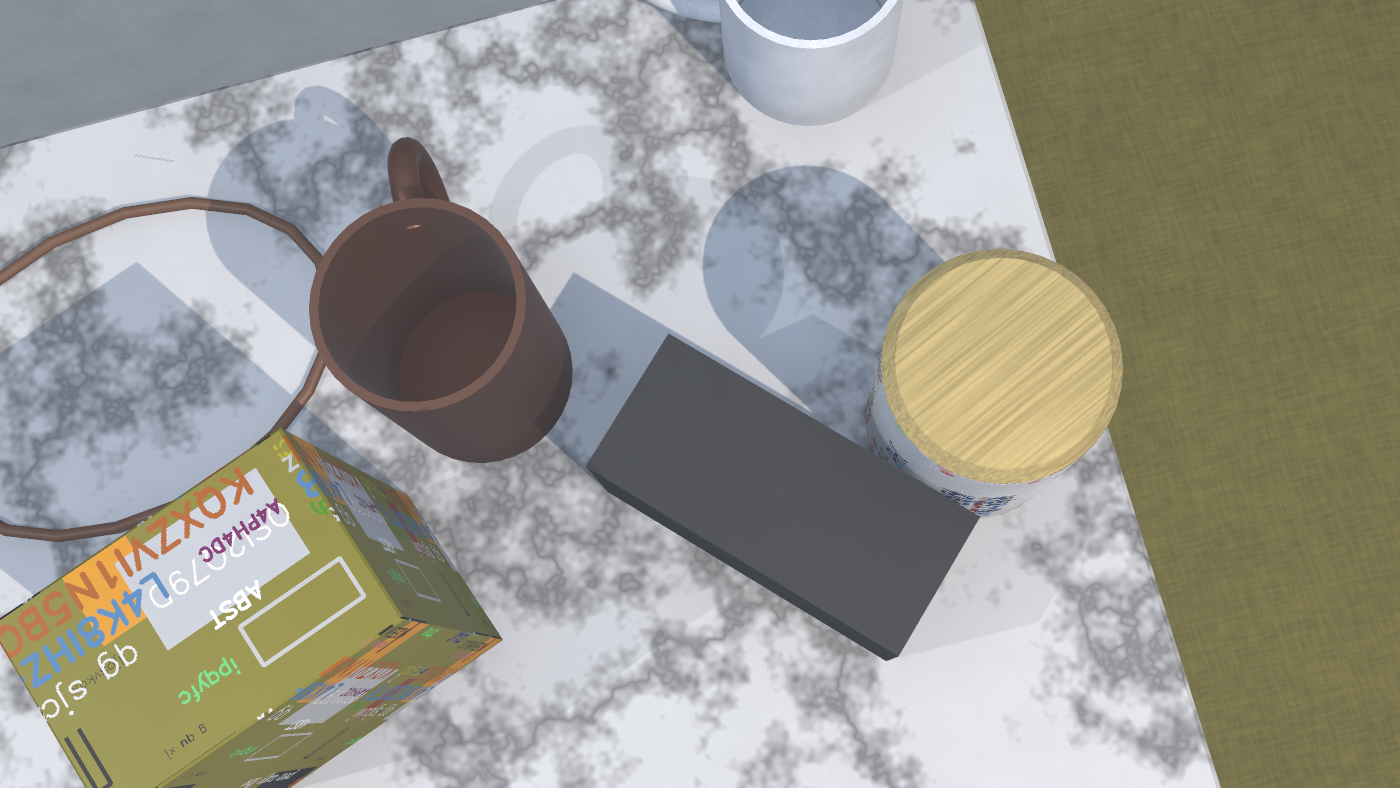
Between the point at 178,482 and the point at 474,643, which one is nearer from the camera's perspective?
the point at 474,643

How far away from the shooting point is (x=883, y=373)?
510 millimetres

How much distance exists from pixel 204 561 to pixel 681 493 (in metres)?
0.16

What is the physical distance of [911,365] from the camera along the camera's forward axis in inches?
19.95

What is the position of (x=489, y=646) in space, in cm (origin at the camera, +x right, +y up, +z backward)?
(-7.7, -9.2, -60.0)

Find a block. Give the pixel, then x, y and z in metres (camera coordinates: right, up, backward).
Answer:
(781, 498), at (0.027, -0.034, -0.542)

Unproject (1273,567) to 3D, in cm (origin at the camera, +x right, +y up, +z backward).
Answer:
(53.0, -16.0, -152.6)

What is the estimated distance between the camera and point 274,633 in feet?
1.48

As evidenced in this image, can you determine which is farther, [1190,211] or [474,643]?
[1190,211]

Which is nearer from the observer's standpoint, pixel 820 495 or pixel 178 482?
pixel 820 495

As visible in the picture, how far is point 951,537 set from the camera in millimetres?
537

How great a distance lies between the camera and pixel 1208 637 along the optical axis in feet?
4.98

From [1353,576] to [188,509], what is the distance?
1.30m

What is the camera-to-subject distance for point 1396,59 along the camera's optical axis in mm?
1608

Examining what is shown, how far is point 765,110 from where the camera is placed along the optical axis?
2.080ft

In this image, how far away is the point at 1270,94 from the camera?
63.31 inches

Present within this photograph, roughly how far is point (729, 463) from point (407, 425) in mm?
107

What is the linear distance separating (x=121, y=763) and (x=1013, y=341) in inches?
11.20
